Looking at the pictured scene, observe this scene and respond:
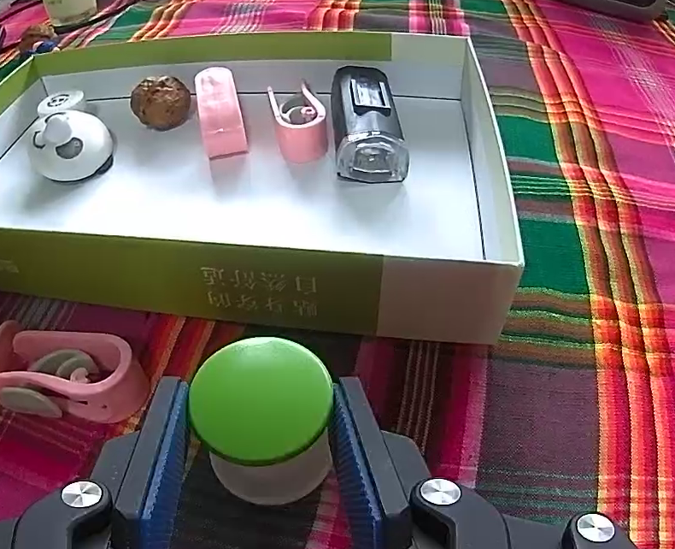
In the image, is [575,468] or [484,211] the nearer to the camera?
[575,468]

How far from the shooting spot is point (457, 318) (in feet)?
0.483

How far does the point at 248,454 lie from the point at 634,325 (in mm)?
133

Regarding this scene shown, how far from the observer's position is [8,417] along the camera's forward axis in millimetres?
139

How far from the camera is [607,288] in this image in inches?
6.68

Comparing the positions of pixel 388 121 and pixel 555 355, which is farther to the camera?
pixel 388 121

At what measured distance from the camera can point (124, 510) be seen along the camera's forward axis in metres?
0.072

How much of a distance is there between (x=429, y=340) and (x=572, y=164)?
120mm

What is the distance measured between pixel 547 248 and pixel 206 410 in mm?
134

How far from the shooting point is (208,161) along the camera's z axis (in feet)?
0.723

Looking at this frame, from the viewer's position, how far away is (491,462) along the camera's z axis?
0.133 metres

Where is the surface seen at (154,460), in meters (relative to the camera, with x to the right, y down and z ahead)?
(-0.032, 0.034, 0.086)

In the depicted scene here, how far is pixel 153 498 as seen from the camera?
7.7 cm

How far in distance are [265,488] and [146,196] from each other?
0.447 ft

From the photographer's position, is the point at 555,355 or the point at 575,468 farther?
the point at 555,355

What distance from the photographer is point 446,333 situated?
0.502 feet

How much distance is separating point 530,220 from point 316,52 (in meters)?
0.127

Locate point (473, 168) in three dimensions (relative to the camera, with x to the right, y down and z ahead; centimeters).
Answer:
(5.7, -4.3, 21.0)

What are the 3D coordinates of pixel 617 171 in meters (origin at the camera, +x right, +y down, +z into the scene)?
(0.130, -0.045, 0.215)

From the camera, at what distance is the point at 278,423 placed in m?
0.111

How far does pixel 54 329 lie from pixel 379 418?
0.374ft

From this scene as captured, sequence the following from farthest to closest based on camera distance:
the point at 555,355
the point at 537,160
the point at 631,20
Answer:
the point at 631,20 > the point at 537,160 > the point at 555,355

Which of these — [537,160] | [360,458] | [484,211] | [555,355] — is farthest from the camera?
[537,160]
